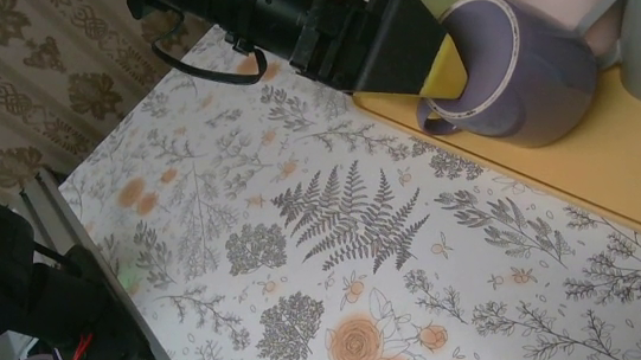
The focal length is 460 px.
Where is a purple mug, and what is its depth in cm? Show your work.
Location: (530, 66)
Opposite edges: (497, 136), (530, 7)
Size in the image = √((530 - 497)² + (136 - 7)²) = 133 px
True size ≈ 7.7 cm
Distance = focal length · true size / size in the image = 460 · 7.7 / 133 = 26.6 cm
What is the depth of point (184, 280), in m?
0.429
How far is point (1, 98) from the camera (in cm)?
58.5
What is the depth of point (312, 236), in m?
0.391
